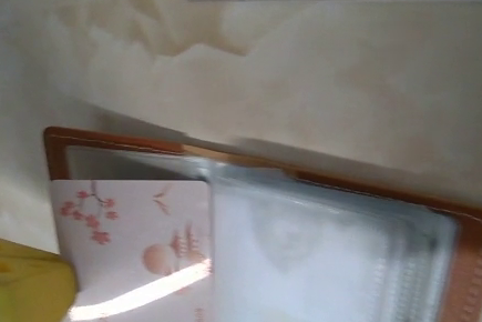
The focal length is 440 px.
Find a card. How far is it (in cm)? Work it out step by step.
Location: (134, 238)
Opposite edges: (79, 282), (210, 279)
Span in pixels = sqrt((210 - 79)^2 + (282 - 279)^2) = 131 px
True span ≈ 4.7 cm
Depth = focal length * true span / span in pixels = 440 * 4.7 / 131 = 15.8 cm
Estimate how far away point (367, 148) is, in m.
0.120
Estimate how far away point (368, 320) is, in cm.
13.0
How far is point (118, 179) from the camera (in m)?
0.153
